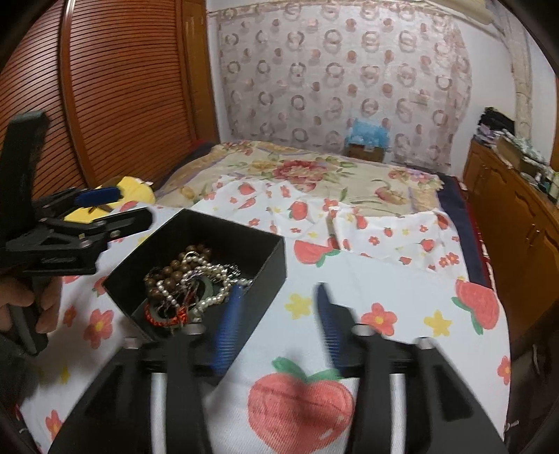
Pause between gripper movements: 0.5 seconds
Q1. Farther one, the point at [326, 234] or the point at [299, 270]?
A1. point at [326, 234]

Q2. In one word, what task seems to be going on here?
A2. Sorting

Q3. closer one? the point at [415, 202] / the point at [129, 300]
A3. point at [129, 300]

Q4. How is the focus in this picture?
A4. The table and box are fairly clear, while the gripper fingers in the foreground are blurry.

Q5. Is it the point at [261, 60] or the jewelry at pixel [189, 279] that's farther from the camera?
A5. point at [261, 60]

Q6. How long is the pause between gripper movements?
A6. The pause between gripper movements is 0.5 seconds.

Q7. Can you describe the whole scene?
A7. A black box holding beaded necklaces sits on a table covered with a white cloth printed with red apples and flowers. Dark gripper fingers show at the bottom, and a hand holds a black device on the left. Behind the table are a patterned curtain, a wooden shutter-like panel and a wooden cabinet.

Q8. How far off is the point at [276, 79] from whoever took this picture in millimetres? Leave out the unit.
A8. 1570

